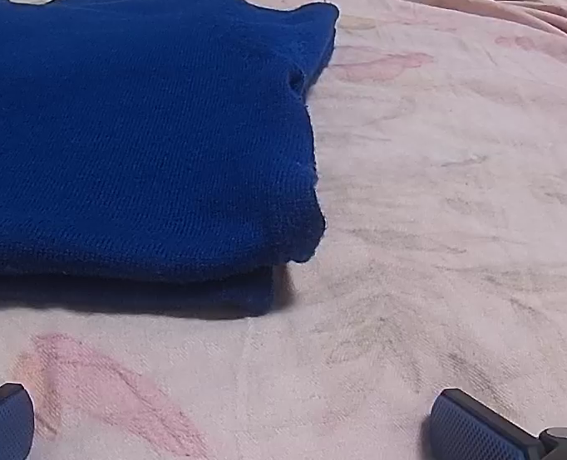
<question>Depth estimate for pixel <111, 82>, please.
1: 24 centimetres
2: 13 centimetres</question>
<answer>1: 24 centimetres</answer>
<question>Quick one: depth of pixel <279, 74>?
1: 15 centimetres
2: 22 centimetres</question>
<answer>2: 22 centimetres</answer>
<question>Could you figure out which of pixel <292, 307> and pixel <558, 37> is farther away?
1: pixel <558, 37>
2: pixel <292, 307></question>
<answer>1: pixel <558, 37></answer>
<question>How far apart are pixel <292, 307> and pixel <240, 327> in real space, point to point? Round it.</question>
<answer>2 centimetres.</answer>
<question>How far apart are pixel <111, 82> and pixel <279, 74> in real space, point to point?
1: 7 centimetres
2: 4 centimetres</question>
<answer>1: 7 centimetres</answer>
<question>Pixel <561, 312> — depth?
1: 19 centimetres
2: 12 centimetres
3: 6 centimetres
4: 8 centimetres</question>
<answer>1: 19 centimetres</answer>
